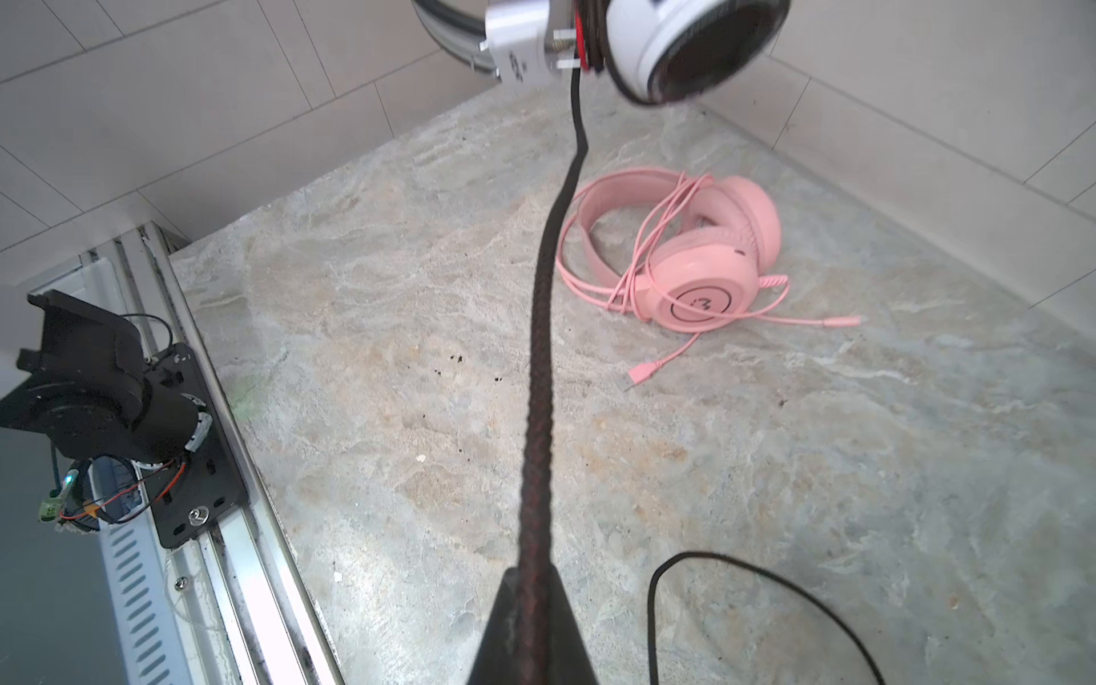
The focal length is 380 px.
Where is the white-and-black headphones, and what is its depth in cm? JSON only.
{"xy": [668, 48], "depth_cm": 17.6}
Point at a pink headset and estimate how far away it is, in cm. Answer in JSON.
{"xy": [690, 283], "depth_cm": 33.7}
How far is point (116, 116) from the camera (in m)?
0.431
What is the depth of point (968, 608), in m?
0.295
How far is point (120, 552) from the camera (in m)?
0.335
